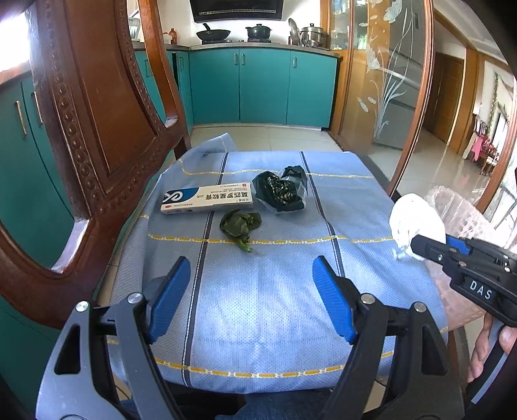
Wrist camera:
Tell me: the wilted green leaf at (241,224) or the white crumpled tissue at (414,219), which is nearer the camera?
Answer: Should be the white crumpled tissue.
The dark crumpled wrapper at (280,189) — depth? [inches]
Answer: Estimated at 10.2 in.
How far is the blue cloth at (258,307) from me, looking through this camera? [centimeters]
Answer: The camera is 18.1 cm from the blue cloth at (258,307).
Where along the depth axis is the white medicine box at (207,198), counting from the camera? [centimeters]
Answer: About 27.6 cm from the camera.
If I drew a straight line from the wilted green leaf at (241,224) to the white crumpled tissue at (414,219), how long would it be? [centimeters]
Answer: 19.5 cm
